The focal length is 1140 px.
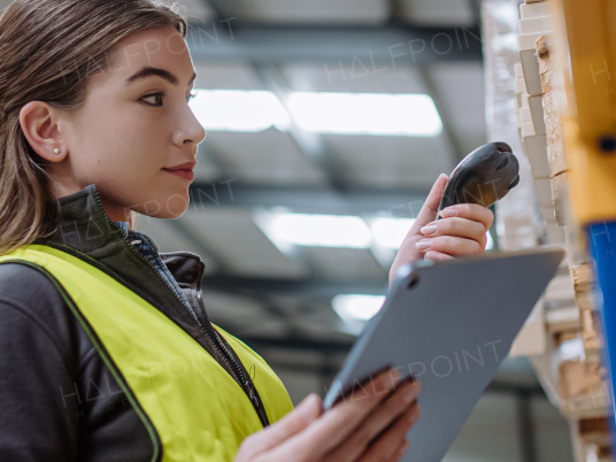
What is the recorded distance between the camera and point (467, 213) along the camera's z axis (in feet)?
5.96

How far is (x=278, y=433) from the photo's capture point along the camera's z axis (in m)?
1.26

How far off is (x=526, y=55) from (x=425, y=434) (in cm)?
91

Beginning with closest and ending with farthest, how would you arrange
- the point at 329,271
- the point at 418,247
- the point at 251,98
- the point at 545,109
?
the point at 418,247
the point at 545,109
the point at 251,98
the point at 329,271

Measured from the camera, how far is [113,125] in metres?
1.82

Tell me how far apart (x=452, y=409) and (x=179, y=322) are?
425mm

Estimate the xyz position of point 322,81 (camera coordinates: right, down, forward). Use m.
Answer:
(0.14, -1.46, 11.05)

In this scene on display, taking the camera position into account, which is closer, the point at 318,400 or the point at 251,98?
the point at 318,400

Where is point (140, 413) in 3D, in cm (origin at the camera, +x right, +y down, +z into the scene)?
(-21, 23, 148)

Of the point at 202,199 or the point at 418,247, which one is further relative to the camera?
the point at 202,199

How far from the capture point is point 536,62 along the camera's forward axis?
224 cm

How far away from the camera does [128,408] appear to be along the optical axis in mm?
1513

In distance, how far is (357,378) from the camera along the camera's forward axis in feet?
4.15

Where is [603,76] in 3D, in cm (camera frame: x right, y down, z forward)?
(32, -17, 121)

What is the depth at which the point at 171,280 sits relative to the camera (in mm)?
1819

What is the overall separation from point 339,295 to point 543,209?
619 inches

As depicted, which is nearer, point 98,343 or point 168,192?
point 98,343

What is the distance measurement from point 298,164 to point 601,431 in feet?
29.4

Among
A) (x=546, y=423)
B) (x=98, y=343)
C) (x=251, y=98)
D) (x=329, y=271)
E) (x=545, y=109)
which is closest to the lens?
(x=98, y=343)

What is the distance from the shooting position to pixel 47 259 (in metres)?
1.60

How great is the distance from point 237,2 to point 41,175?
332 inches

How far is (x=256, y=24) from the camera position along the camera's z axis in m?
10.2

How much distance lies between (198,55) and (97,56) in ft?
27.8
